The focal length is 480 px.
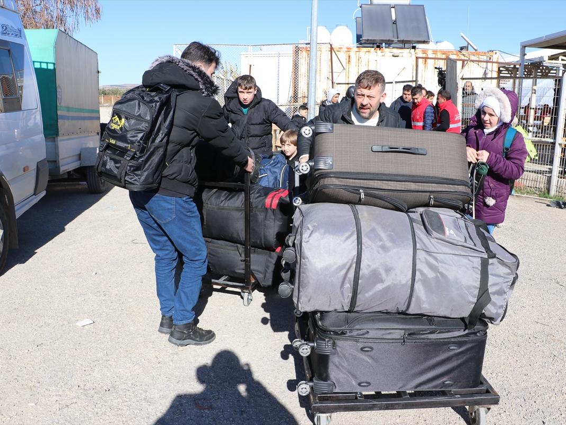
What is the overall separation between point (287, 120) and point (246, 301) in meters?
2.14

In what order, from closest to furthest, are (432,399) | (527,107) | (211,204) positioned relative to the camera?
(432,399) → (211,204) → (527,107)

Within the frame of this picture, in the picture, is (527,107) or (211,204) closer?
(211,204)

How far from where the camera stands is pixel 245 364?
3.49 meters

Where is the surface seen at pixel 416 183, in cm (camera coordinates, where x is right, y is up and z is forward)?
(76, 17, 273)

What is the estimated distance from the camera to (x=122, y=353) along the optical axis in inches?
143

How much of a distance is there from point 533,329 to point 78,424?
3.57 metres

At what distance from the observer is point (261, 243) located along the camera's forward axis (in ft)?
12.9

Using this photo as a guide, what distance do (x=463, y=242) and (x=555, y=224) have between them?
6090 millimetres

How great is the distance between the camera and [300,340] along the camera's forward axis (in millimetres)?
2614

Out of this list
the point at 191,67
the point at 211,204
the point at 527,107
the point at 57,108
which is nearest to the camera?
the point at 191,67

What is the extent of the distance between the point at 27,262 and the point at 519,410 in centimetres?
524

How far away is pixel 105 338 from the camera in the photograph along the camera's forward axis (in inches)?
151

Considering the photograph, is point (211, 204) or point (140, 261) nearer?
point (211, 204)

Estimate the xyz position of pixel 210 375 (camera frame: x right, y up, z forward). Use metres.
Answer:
(-0.51, -1.13, 3.35)

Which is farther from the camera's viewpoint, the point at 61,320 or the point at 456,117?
the point at 456,117

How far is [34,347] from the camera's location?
3692mm

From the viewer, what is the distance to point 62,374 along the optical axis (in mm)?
3325

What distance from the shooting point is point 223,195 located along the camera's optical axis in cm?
401

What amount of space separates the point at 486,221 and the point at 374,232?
1824 millimetres

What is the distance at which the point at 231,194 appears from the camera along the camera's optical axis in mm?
4013

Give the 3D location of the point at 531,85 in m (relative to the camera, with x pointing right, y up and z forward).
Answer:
(6.12, 3.12, 11.68)

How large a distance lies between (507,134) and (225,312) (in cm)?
280
